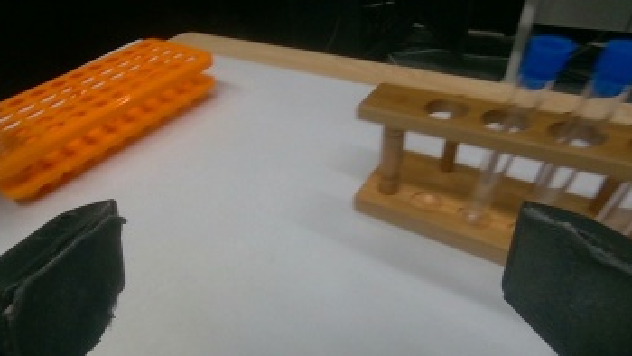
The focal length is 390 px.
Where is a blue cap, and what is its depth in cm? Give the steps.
Pixel: (549, 47)
Endpoints: (540, 87), (553, 36)
Apparent size = √((553 − 540)² + (87 − 36)²) = 53 px
True size ≈ 2.2 cm
Distance = focal length × true size / apparent size = 390 × 2.2 / 53 = 16.2 cm
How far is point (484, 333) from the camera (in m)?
0.204
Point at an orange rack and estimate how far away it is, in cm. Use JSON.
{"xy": [76, 116], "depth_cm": 35.9}
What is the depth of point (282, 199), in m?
0.304
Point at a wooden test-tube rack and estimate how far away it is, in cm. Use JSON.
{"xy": [414, 192], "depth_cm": 26.9}
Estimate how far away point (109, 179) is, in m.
0.354
